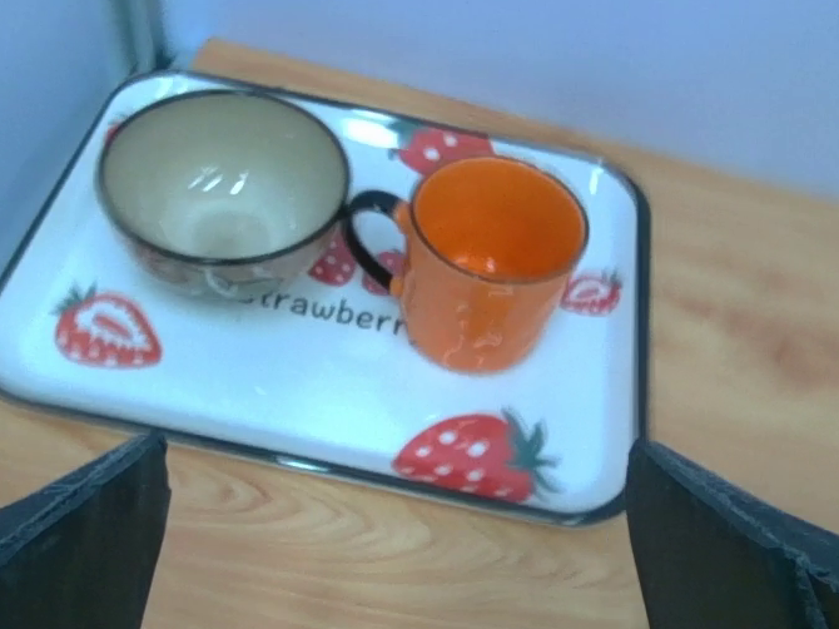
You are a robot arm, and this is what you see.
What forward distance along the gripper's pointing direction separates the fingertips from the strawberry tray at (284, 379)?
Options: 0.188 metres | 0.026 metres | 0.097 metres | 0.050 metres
0.188 metres

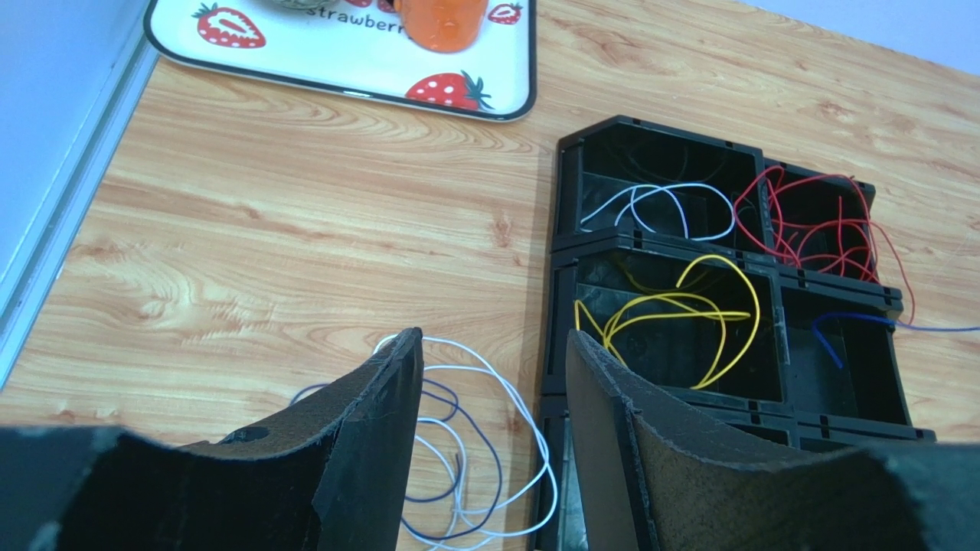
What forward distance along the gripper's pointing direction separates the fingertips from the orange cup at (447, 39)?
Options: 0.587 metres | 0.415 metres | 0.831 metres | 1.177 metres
0.415 metres

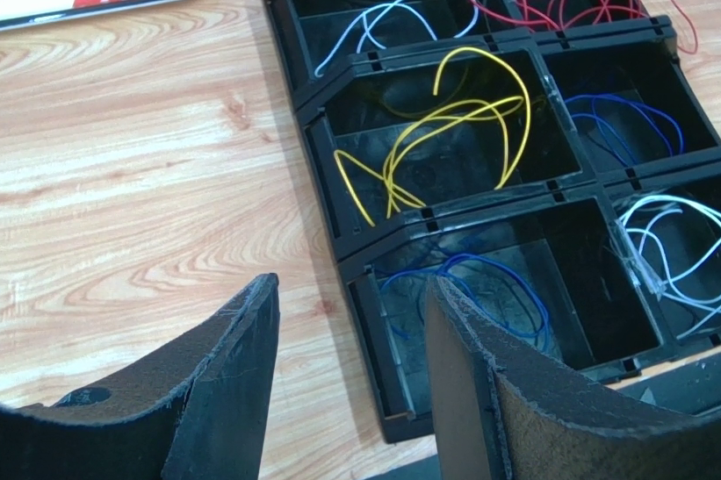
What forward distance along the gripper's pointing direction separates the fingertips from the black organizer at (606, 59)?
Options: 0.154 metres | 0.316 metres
0.316 metres

